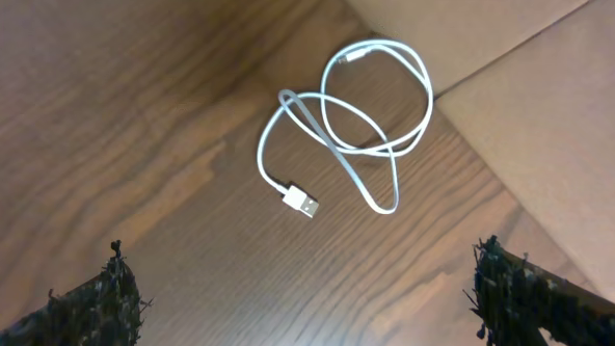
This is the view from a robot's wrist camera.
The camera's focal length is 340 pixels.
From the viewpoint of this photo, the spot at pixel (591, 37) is 198 millimetres away.
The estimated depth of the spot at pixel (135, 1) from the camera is 263 millimetres.
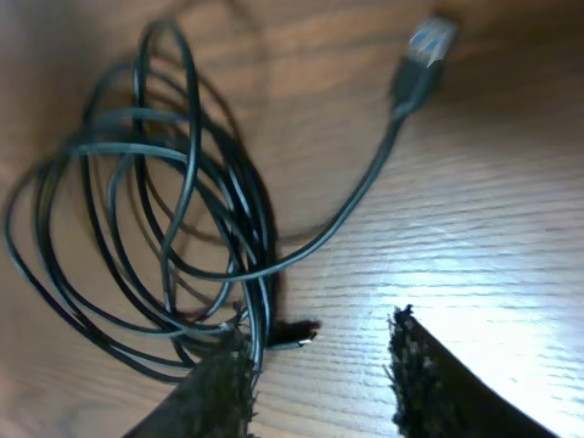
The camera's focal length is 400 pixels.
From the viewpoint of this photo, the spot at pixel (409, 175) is 159 millimetres away.
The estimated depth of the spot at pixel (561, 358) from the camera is 145 millimetres.
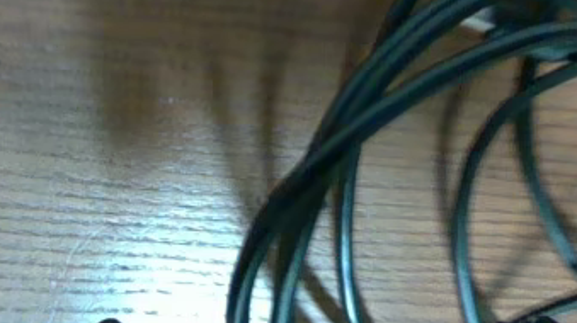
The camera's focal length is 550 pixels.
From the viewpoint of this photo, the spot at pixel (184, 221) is 140 millimetres away.
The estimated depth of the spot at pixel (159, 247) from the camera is 141 millimetres.
